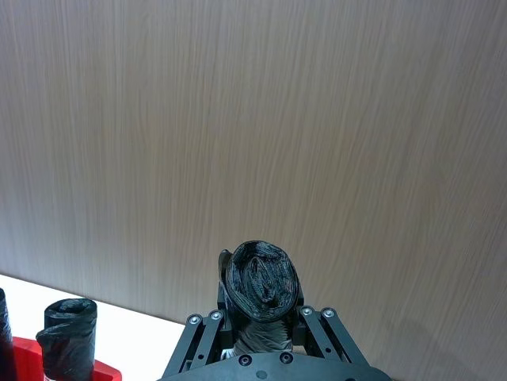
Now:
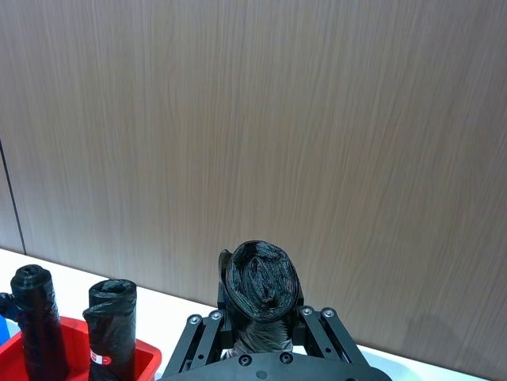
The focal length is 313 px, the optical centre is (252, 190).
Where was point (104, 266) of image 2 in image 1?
[68, 281]
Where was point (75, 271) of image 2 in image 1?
[36, 286]
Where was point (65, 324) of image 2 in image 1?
[18, 345]
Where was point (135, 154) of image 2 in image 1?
[102, 167]
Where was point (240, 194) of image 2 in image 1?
[209, 209]
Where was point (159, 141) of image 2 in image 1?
[127, 155]
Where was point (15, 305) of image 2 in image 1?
out of view
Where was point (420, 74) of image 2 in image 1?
[381, 98]
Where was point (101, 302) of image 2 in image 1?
[57, 323]
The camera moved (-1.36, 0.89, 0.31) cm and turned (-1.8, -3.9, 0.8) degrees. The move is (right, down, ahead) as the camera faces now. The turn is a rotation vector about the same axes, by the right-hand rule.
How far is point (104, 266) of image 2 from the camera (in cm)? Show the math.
Match in image 1: (68, 281)
Lens distortion: small
Corrected for the turn = (68, 281) rotated by (1.8, 3.9, -0.8) degrees = (98, 270)
Shift in x = 98 − 104 = -6 px, too small to triangulate
Depth ≈ 57.9 cm
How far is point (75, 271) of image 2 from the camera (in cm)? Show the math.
Match in image 1: (36, 286)
Lens distortion: small
Corrected for the turn = (36, 286) rotated by (1.8, 3.9, -0.8) degrees = (69, 274)
Shift in x = 69 − 75 = -6 px, too small to triangulate
Depth ≈ 59.7 cm
